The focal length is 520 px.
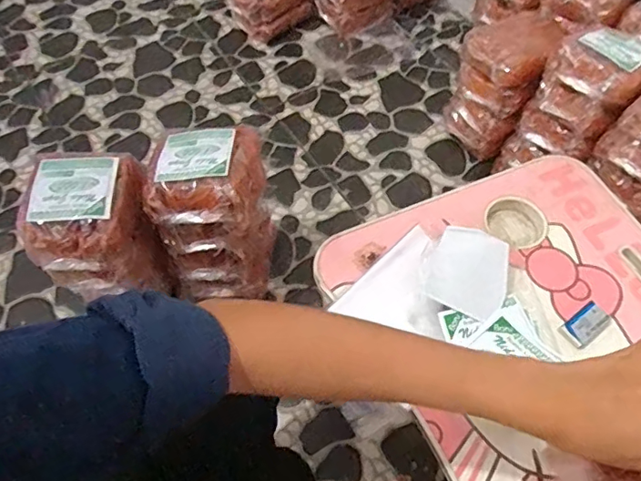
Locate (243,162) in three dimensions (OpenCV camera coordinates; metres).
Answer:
(-0.095, -0.096, 0.635)

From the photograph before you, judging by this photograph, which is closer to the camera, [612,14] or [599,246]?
[599,246]

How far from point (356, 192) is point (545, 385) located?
2.205ft

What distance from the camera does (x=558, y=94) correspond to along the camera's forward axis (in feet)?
2.602

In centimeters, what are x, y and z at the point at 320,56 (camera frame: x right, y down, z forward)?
(0.1, -40.8, 114.2)

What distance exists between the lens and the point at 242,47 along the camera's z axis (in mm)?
1157

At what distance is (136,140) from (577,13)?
2.703ft

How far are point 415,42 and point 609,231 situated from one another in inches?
27.82

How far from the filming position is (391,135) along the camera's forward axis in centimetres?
102.8

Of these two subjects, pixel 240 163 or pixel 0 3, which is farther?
pixel 0 3

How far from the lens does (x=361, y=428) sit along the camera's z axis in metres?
0.732

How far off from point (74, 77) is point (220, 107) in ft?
0.993

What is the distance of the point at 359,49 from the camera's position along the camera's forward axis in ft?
3.786

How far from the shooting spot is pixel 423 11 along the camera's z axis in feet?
3.990

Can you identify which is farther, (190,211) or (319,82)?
(319,82)

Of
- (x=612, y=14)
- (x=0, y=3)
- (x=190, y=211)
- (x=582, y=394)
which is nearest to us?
(x=582, y=394)

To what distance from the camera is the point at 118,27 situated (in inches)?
45.25

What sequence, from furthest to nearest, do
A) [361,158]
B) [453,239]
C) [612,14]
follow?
1. [361,158]
2. [612,14]
3. [453,239]

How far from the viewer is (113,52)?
1111 mm

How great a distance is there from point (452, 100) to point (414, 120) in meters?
0.100

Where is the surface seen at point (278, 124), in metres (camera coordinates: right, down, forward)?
(-0.085, -0.234, 1.040)

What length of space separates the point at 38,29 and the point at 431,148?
0.867 meters

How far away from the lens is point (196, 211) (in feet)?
2.032
